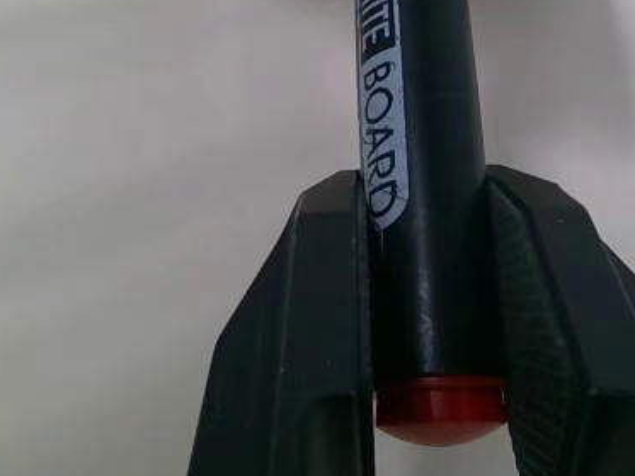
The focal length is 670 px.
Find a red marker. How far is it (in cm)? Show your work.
Position in the image: (411, 72)
Endpoints: (358, 100), (476, 93)
Apparent size = sqrt((476 - 358)^2 + (100 - 93)^2) = 118 px
Actual size ≈ 1.7 cm
Depth = focal length * actual size / apparent size = 670 * 1.7 / 118 = 9.7 cm
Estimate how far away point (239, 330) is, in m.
0.065
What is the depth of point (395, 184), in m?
0.088
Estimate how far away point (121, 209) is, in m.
0.145
